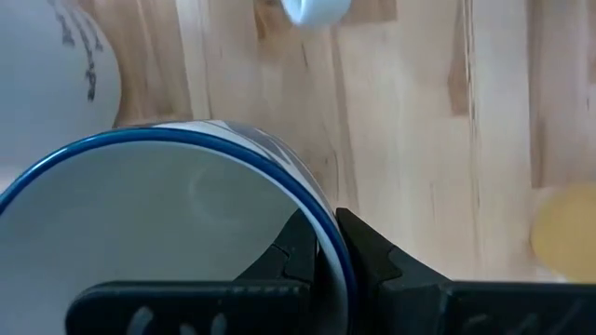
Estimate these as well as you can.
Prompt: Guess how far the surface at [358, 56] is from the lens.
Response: 0.189 m

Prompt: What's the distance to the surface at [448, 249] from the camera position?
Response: 0.208 m

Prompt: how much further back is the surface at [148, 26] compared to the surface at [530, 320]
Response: 0.139 m

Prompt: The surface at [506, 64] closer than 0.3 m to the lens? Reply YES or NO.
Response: YES

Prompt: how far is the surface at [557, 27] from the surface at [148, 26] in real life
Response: 0.261 m

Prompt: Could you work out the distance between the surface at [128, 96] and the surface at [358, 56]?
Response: 0.142 m

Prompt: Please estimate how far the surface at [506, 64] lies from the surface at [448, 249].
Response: 0.130 m

